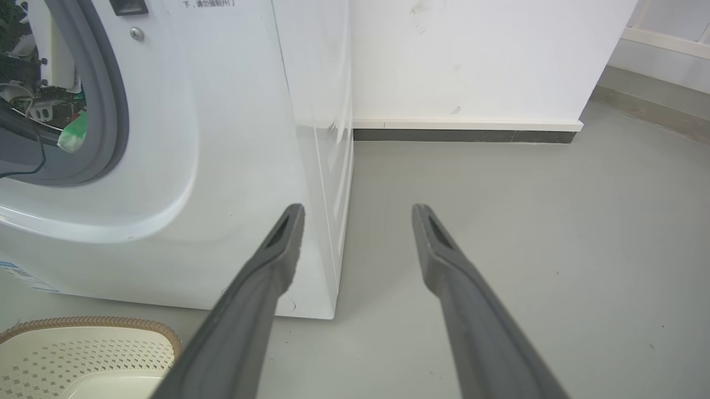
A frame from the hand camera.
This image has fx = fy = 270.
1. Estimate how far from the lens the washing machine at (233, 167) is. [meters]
0.232
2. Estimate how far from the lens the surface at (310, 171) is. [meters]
0.255
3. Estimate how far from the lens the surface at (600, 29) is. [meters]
0.616
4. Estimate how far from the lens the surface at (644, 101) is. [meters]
0.919
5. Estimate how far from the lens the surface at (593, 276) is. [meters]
0.526
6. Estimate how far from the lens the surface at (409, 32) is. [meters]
0.675
